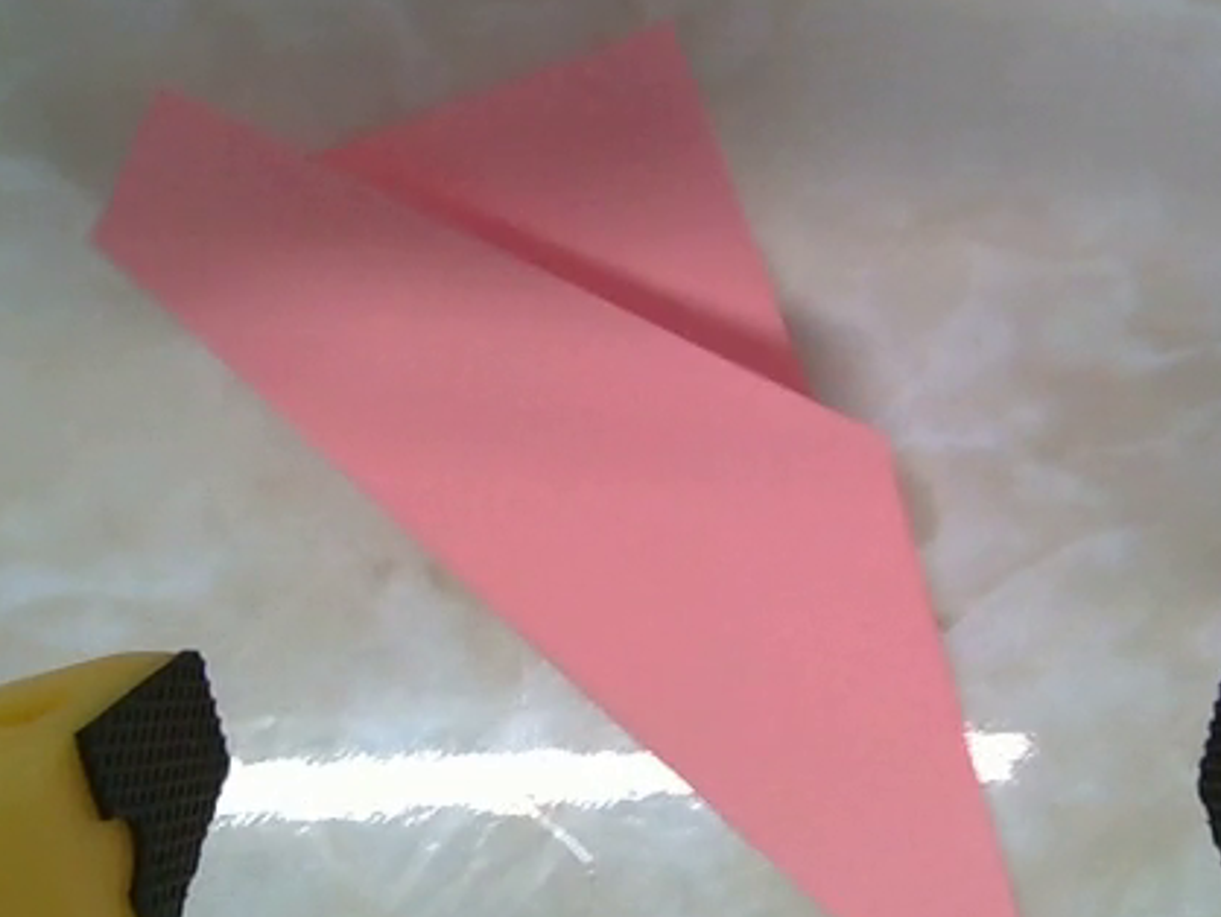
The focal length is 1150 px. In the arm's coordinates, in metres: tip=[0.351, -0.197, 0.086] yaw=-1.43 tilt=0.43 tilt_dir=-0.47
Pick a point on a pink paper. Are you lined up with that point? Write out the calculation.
Pink paper: pixel (679, 524)
Spot straight below the gripper: (580, 488)
Offset right in the image ≈ 0.014 m
Offset up in the image ≈ -0.006 m
Image right, in the arm's axes = (cos(yaw), sin(yaw)) = (cos(-1.43), sin(-1.43)) = (0.140, -0.990)
Image up, in the arm's axes = (-sin(yaw), cos(yaw)) = (0.990, 0.140)
Move = offset right × image right + offset up × image up = 0.014 × (0.140, -0.990) + (-0.006) × (0.990, 0.140) = (-0.004, -0.015) m
New position = tip + move = (0.351, -0.197) + (-0.004, -0.015) = (0.347, -0.212) m
Distance to move = √((-0.004)² + (-0.015)²) = 0.016 m
Lined up (within 0.02 m)? 0.016 < 0.02, so yes
